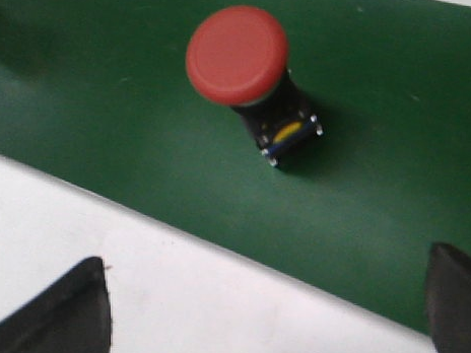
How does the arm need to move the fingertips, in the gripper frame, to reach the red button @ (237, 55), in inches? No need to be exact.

0 to the left; 2 up; 3 forward

